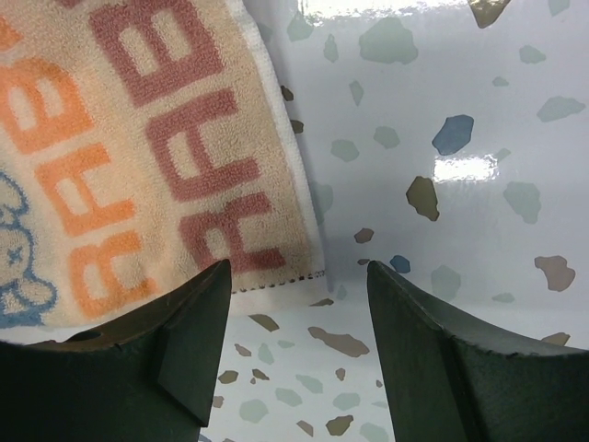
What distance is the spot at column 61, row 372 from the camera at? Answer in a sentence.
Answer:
The camera is separated from the spot at column 61, row 372 by 0.047 m.
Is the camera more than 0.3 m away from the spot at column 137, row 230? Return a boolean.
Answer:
false
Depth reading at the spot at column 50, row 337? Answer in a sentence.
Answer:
The spot at column 50, row 337 lies at roughly 0.203 m from the camera.
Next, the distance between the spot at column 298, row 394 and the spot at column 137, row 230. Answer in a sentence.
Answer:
A straight line from the spot at column 298, row 394 to the spot at column 137, row 230 would be 0.121 m long.
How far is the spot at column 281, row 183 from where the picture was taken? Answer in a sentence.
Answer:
The image puts the spot at column 281, row 183 at a depth of 0.148 m.
